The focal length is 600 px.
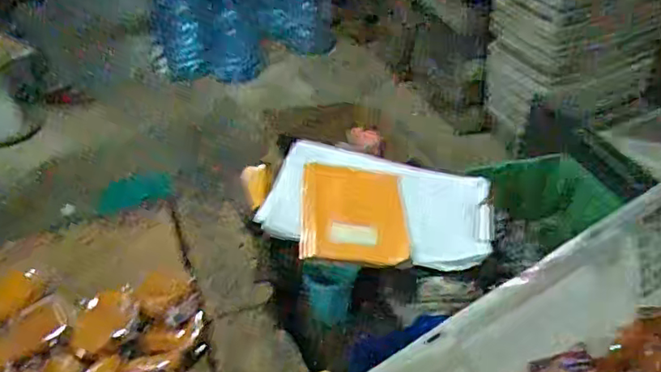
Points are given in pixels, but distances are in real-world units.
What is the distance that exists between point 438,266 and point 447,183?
0.627 feet

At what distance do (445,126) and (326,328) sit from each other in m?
1.556

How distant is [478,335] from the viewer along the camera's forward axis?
0.476 metres

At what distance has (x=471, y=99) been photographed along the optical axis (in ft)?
7.400

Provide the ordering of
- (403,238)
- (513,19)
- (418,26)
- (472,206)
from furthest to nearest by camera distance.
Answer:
(418,26) > (513,19) > (472,206) > (403,238)

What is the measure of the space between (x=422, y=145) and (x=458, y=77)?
28.9cm

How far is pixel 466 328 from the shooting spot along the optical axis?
471 mm

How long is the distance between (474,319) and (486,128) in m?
1.834

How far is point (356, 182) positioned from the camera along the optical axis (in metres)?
0.940

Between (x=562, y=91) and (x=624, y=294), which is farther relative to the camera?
(x=562, y=91)

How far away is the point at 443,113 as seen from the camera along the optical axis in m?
2.289

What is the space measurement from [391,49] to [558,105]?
2.062ft

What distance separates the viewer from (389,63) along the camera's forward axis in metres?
2.276

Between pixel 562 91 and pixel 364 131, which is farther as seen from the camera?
pixel 562 91

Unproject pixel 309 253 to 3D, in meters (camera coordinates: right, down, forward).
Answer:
(-0.029, 0.092, 0.811)

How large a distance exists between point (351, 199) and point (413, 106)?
4.732 ft

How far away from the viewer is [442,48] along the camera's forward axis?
2.264 m

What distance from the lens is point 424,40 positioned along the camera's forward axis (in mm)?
2292

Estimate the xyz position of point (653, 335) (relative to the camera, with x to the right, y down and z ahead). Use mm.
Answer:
(257, 119, 477)

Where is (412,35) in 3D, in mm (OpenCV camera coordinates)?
(313, -572, 2276)

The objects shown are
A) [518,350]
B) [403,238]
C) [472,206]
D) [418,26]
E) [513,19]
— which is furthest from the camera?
[418,26]

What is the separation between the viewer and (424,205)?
950mm

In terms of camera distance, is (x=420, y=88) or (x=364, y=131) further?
(x=420, y=88)
